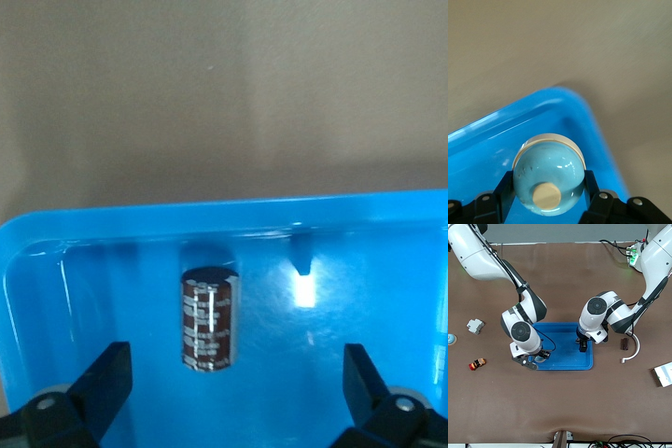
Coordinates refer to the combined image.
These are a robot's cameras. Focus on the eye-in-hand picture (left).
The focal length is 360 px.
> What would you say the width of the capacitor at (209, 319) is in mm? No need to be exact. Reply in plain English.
25 mm, roughly.
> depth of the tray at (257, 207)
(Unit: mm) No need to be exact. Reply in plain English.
Close to 161 mm.
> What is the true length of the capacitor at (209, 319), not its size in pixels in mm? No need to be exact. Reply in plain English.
around 53 mm
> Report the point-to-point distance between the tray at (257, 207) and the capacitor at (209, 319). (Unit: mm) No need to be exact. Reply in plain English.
I'd say 59 mm.
